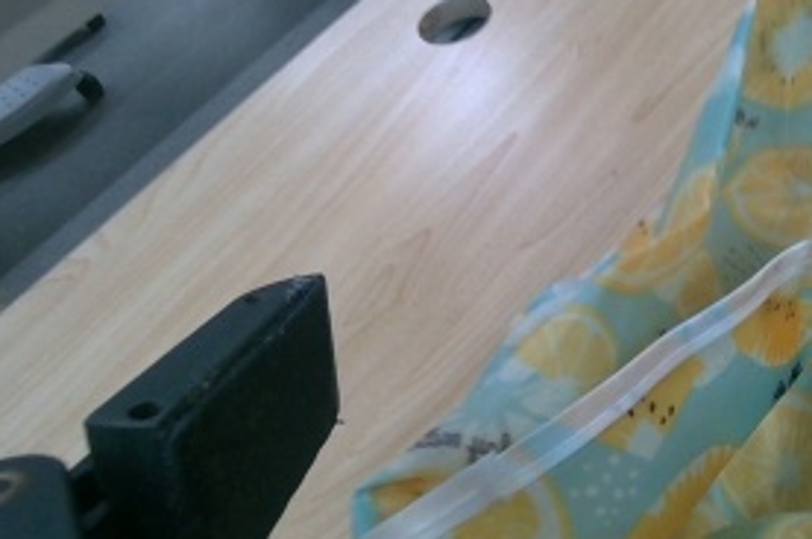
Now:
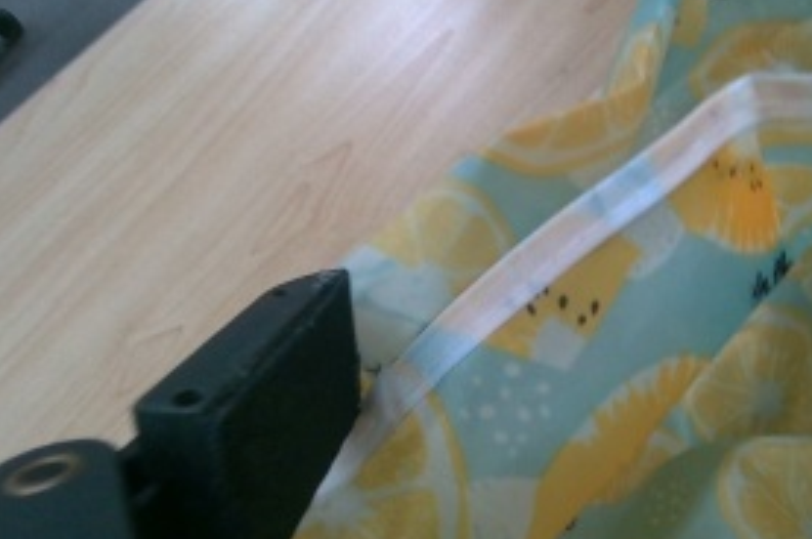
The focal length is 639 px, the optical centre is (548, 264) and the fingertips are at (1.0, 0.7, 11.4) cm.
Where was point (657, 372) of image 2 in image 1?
[705, 458]
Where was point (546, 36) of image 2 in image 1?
[599, 141]
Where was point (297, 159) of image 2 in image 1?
[383, 243]
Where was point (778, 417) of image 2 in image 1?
[798, 487]
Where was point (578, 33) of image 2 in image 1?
[627, 140]
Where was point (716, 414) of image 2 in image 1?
[744, 483]
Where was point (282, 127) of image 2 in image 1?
[370, 214]
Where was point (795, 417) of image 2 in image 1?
out of view
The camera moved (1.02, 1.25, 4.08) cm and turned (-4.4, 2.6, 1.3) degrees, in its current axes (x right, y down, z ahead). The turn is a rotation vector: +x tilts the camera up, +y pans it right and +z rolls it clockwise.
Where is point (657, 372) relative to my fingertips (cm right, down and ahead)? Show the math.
Same point in image 1: (705, 458)
Lens distortion: small, but the point shifts too little to triangulate reliably
Depth by eye ≈ 10.1 cm
Right of the camera = (x − centre x) × depth ÷ focal length = (657 − 548) × 10.1 ÷ 639 = 1.7 cm
Down from the camera = (y − centre y) × depth ÷ focal length = (372 − 264) × 10.1 ÷ 639 = 1.7 cm
Offset = (right, down, depth) − fingertips = (1.7, 1.7, 10.1) − (1.0, 0.7, 11.4) = (0.7, 1.0, -1.3) cm
Is that point where the fingertips would close? yes
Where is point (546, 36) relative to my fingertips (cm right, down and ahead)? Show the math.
Same point in image 1: (599, 141)
Lens distortion: small
With the camera's turn undone = (599, 141) rotated by (4.4, -2.6, -1.3) degrees = (567, 89)
Shift in y = 89 − 36 = 53 px
Pixels from centre = 89 − 264 = -175 px
Depth = (focal length × move down − pixels from centre × move ahead) ÷ shift = (639 × 1.25 − (-175) × 4.08) ÷ 53 = (798.75 − (-714)) ÷ 53 = 1512.75 ÷ 53 = 28.5 cm
Right of the camera = (x − centre x) × depth ÷ focal length = (546 − 548) × 28.5 ÷ 639 = -0.1 cm
Down from the camera = (y − centre y) × depth ÷ focal length = (36 − 264) × 28.5 ÷ 639 = -10.2 cm
Offset = (right, down, depth) − fingertips = (-0.1, -10.2, 28.5) − (1.0, 0.7, 11.4) = (-1.1, -10.9, 17.1) cm
Is that point where the fingertips would close? no
